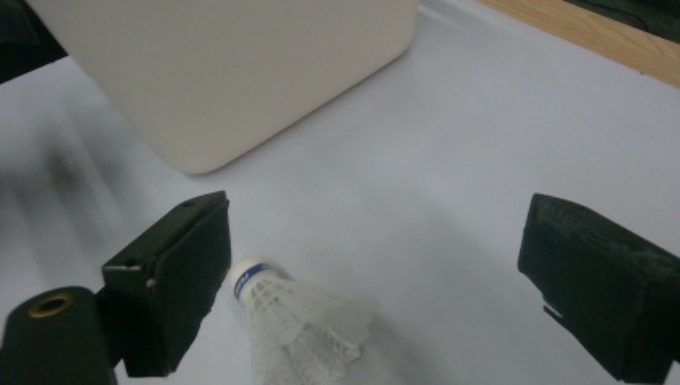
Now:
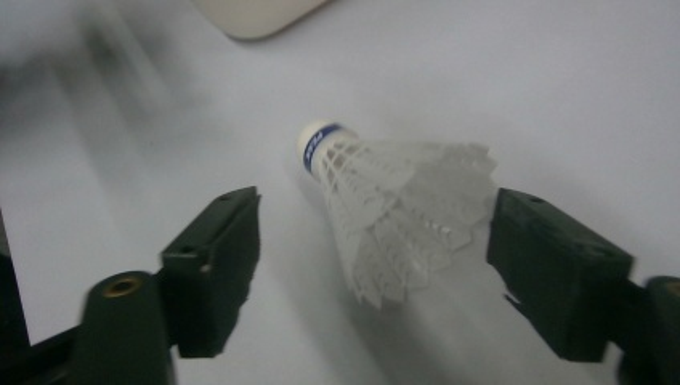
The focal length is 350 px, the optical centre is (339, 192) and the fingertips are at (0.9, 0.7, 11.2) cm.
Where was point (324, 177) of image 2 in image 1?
[251, 308]
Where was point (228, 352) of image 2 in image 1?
out of view
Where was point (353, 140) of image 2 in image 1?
[274, 279]
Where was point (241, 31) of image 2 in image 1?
[191, 170]
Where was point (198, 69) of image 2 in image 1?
[150, 197]
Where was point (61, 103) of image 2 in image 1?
[19, 223]
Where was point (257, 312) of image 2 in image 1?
out of view
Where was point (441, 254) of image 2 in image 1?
[339, 366]
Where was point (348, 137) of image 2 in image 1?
[275, 276]
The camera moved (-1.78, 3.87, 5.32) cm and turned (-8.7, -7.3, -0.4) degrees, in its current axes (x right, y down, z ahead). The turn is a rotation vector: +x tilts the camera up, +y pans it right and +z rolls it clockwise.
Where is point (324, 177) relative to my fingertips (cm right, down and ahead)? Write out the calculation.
Same point in image 1: (251, 308)
Lens distortion: small
Without the rotation = (251, 308) rotated by (8.7, 7.3, 0.4) degrees = (299, 249)
Parallax in y = 249 − 177 = 72 px
Pixels from centre = 249 − 192 = 57 px
Depth = (focal length × move down − pixels from centre × move ahead) ÷ parallax = (350 × 3.87 − 57 × 5.32) ÷ 72 = (1354.5 − 303.24) ÷ 72 = 1051.26 ÷ 72 = 14.6 cm
Right of the camera = (x − centre x) × depth ÷ focal length = (324 − 339) × 14.6 ÷ 350 = -0.6 cm
Down from the camera = (y − centre y) × depth ÷ focal length = (177 − 192) × 14.6 ÷ 350 = -0.6 cm
Offset = (right, down, depth) − fingertips = (-0.6, -0.6, 14.6) − (0.9, 0.7, 11.2) = (-1.5, -1.3, 3.4) cm
Between the fingers? no
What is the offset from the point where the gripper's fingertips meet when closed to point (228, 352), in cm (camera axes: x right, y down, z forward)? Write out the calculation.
Same point in image 1: out of view, so can't triangulate
Depth by eye ≈ 14.1 cm
Right of the camera = (x − centre x) × depth ÷ focal length = (228 − 339) × 14.1 ÷ 350 = -4.5 cm
Down from the camera = (y − centre y) × depth ÷ focal length = (352 − 192) × 14.1 ÷ 350 = 6.4 cm
Offset = (right, down, depth) − fingertips = (-4.5, 6.4, 14.1) − (0.9, 0.7, 11.2) = (-5.4, 5.7, 2.9) cm
Between the fingers? no
